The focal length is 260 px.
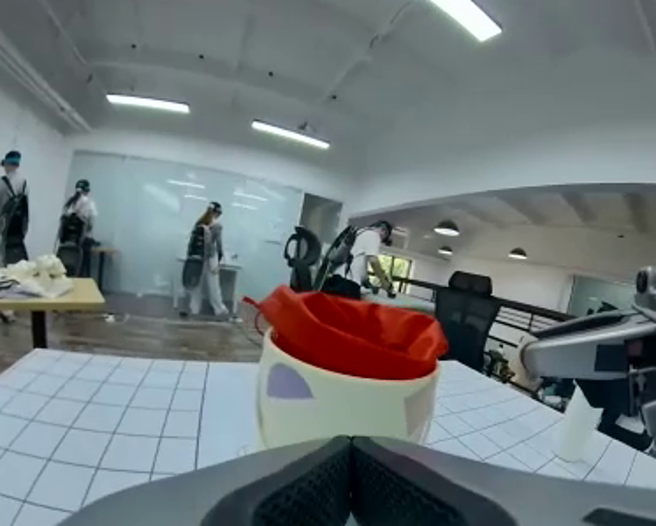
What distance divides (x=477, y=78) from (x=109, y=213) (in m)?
5.70

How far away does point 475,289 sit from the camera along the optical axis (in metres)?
1.88

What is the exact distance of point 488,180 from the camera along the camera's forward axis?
2.69 m

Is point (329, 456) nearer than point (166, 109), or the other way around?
point (329, 456)

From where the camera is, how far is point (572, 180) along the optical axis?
1.83 metres

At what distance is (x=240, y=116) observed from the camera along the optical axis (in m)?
4.54

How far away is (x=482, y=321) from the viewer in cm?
178.7

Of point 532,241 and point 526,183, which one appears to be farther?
point 532,241

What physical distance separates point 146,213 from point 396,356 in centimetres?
500.1

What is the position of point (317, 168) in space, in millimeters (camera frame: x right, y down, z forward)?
(-214, -1844, 5125)

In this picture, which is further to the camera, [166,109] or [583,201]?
[166,109]

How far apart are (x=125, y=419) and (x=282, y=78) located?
15.464 feet

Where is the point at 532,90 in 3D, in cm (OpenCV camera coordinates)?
(209.8, -193.6, 219.8)

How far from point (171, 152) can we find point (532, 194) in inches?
204.28

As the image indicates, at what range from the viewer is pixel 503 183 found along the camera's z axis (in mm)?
2496

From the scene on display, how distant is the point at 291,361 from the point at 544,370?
19.5 centimetres

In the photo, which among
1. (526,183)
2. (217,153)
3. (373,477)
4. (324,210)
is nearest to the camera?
(373,477)

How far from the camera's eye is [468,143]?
297.0cm

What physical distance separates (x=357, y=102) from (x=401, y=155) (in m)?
1.11

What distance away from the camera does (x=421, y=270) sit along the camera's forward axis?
5578mm

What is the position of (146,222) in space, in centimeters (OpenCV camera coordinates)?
(-298.7, -74.2, 403.4)

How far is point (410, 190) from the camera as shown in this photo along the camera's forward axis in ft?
12.72

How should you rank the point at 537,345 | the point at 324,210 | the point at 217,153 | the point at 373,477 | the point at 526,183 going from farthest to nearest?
the point at 324,210, the point at 217,153, the point at 526,183, the point at 537,345, the point at 373,477
